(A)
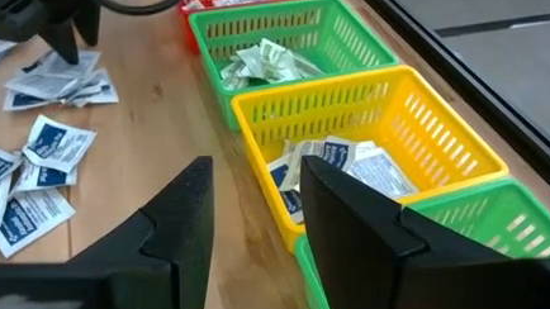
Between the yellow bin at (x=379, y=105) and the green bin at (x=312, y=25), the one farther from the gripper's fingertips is the green bin.
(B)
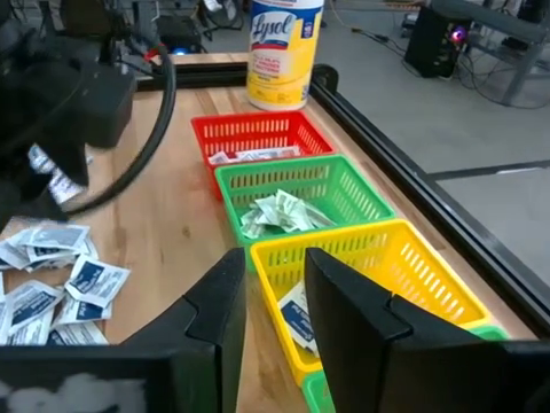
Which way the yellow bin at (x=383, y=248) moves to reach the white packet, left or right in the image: left.
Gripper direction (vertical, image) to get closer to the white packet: down.
